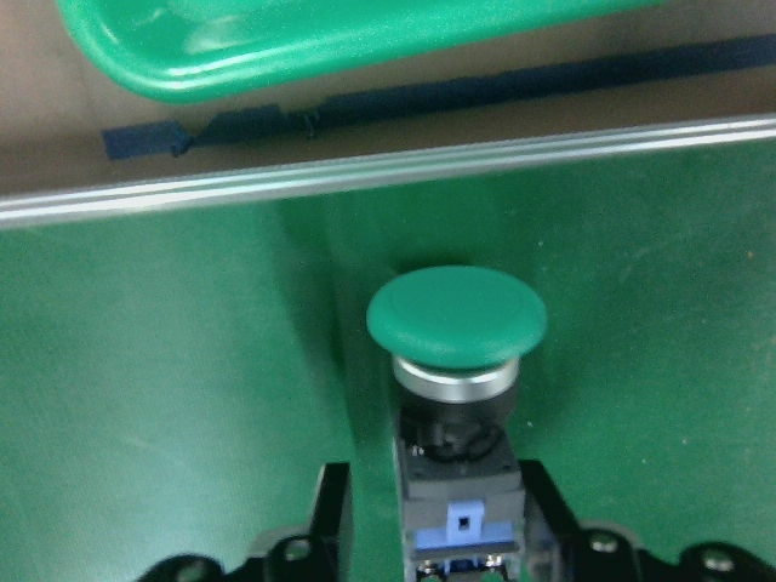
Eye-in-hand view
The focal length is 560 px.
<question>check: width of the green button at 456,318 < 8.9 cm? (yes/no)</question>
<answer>Yes.</answer>
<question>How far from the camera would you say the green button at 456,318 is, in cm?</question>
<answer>The depth is 12.6 cm.</answer>
